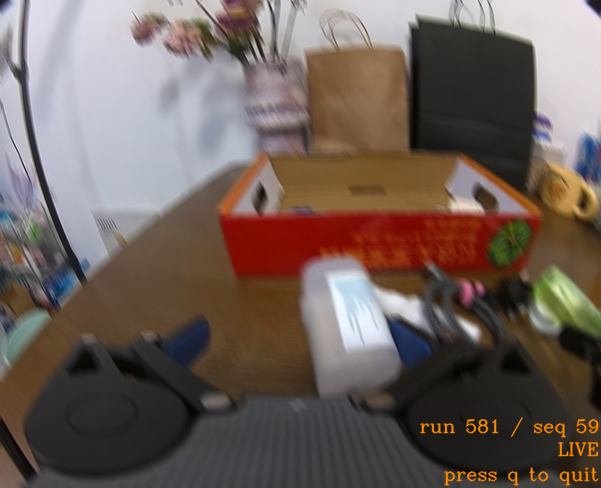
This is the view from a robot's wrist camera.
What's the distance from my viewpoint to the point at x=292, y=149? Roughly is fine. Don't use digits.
Fifty-seven centimetres.

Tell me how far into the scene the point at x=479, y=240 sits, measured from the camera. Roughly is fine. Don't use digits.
Twenty-three centimetres.

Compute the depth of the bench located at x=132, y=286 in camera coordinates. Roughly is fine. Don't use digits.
Twenty-eight centimetres.

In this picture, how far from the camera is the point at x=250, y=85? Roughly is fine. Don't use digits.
Forty-nine centimetres.

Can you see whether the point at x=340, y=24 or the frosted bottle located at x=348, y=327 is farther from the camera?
The point at x=340, y=24.

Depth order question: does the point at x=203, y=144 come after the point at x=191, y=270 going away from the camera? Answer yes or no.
Yes.

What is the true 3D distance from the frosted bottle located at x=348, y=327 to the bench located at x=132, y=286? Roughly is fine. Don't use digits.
Twenty-seven centimetres.

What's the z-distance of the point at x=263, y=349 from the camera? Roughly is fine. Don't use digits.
Twenty-one centimetres.

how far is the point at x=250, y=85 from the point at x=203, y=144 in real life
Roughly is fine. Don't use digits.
Twenty-nine centimetres.

